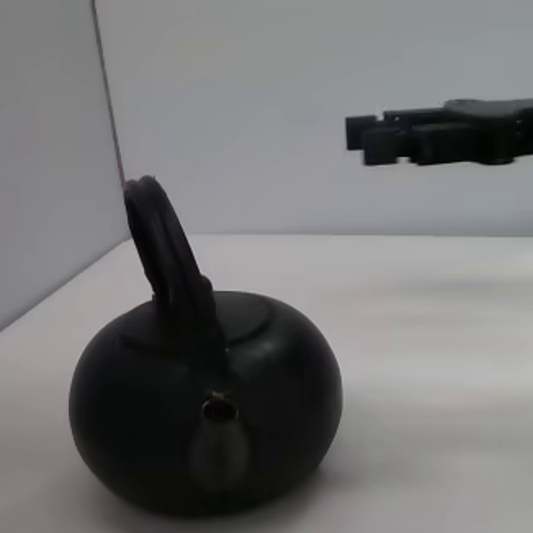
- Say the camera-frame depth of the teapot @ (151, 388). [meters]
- 0.443 meters
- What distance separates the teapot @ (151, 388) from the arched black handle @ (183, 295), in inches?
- 1.7 inches
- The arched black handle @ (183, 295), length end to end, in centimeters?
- 9.0 centimeters
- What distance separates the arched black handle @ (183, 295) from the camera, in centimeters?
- 44.1 centimeters
